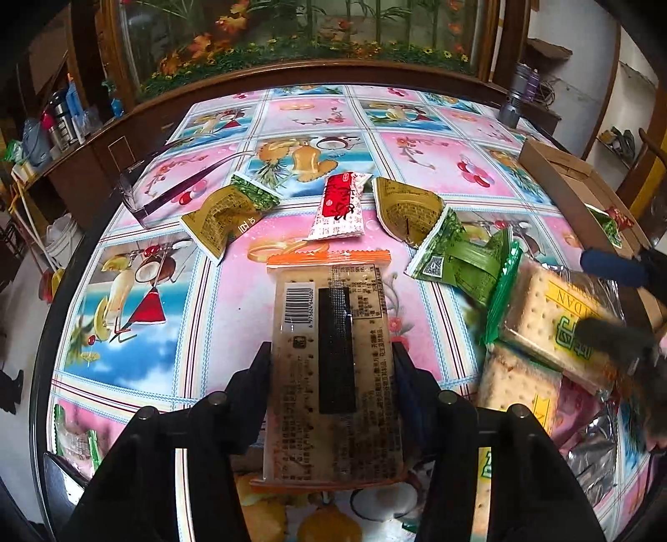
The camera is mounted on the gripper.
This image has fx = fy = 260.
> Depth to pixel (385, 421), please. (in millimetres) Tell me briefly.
It's about 91 mm away.
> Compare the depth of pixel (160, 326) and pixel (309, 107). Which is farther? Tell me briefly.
Pixel (309, 107), it's more distant.
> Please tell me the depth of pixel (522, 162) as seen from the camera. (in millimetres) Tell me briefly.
The camera is 257 mm from pixel (522, 162).
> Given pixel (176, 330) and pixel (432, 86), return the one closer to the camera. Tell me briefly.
Going with pixel (176, 330).
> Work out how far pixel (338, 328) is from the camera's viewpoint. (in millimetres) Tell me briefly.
Approximately 114 mm.
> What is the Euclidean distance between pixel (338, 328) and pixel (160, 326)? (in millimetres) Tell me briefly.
It's about 114 mm.
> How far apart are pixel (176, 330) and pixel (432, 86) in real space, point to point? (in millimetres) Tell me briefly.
The distance is about 1426 mm.
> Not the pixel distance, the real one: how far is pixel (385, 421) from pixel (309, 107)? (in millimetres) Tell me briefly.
Around 412 mm.
